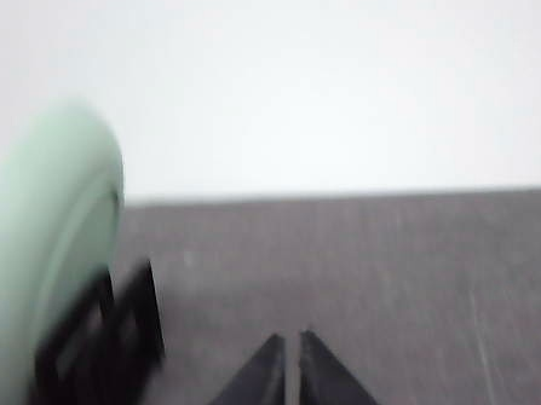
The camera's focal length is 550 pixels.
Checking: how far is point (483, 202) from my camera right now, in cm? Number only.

68.6

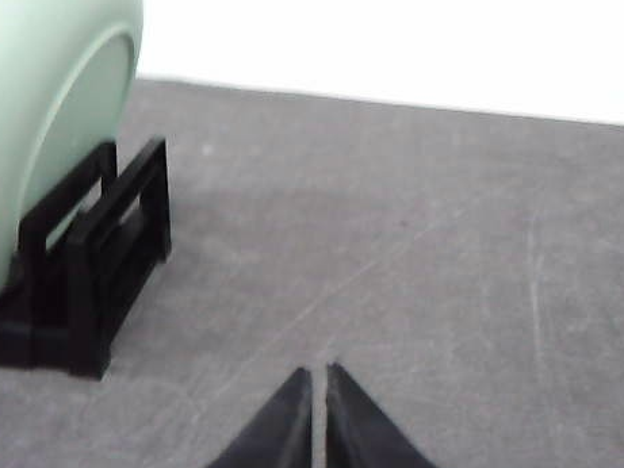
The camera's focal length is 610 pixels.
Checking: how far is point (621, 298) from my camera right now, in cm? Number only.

39.4

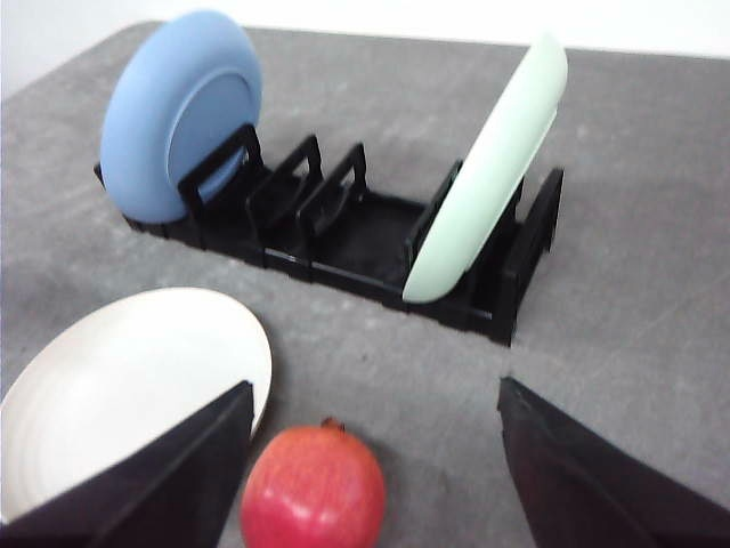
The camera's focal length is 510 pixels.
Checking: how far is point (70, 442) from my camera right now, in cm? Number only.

37.5

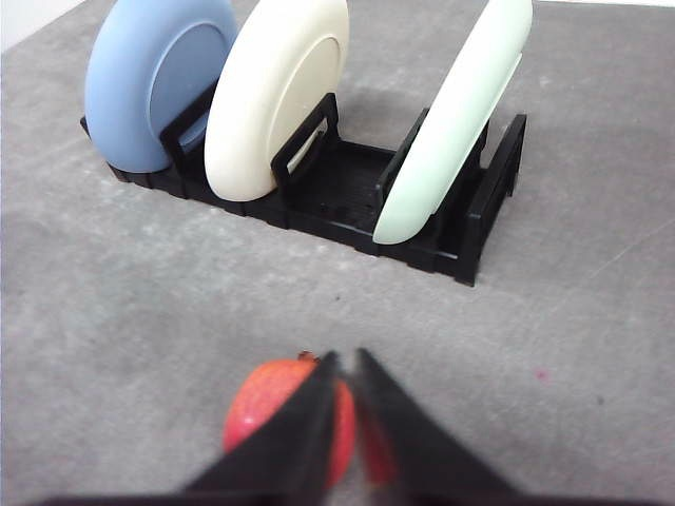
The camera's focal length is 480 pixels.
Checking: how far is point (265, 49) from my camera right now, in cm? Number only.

32.2

